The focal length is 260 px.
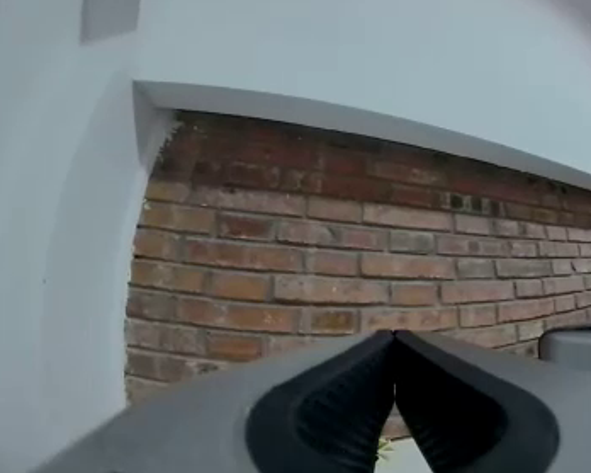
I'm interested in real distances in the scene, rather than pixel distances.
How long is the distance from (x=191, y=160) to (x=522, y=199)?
900 mm

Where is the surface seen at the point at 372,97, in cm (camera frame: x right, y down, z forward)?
(13.6, -27.0, 44.0)

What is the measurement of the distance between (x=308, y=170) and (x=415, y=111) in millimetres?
267

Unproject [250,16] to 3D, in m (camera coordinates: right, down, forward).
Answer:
(-0.135, -0.467, 0.472)

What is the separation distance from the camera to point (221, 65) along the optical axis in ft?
1.47

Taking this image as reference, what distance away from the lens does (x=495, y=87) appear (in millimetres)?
454

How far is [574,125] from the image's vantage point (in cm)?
44.2

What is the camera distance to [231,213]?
1.825 ft

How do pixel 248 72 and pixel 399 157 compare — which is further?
pixel 399 157

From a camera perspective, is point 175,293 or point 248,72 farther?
point 175,293

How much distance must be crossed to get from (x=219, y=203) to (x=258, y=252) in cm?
13.3

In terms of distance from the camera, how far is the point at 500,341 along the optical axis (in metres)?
0.48

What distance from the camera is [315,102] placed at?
0.45 meters

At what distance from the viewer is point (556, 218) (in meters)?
0.54

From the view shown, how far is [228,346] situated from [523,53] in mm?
1180

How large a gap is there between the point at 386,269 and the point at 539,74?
828 millimetres

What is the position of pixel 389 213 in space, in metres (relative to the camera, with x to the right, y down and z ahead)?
(0.210, -0.051, 0.554)

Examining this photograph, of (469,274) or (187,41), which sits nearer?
(187,41)

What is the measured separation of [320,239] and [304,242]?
0.106ft

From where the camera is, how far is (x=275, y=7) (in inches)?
18.83

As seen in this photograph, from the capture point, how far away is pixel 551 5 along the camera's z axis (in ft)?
2.05
